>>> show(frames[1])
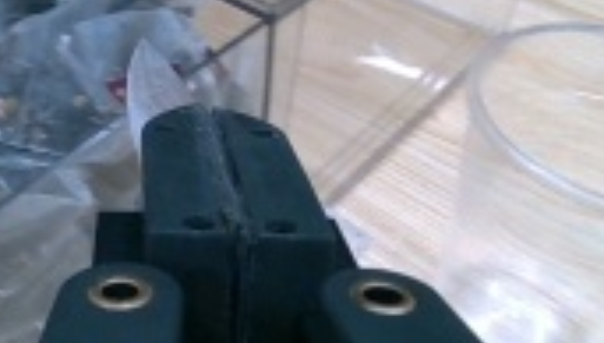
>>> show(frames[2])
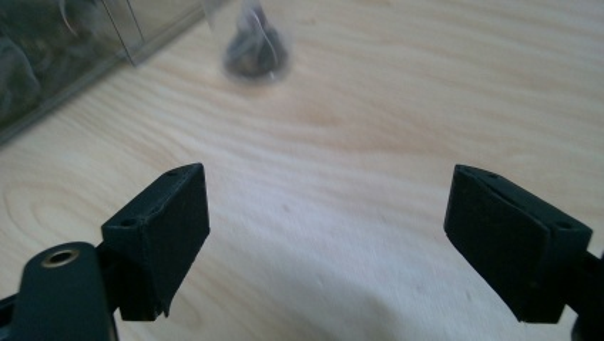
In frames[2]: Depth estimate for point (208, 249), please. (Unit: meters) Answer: The depth is 0.139 m.
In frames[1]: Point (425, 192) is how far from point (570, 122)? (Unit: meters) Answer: 0.074 m
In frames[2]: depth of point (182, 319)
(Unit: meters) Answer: Point (182, 319) sits about 0.122 m away.
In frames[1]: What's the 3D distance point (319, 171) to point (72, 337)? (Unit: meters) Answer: That's roughly 0.210 m.
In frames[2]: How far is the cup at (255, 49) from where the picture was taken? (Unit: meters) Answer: The depth is 0.196 m.
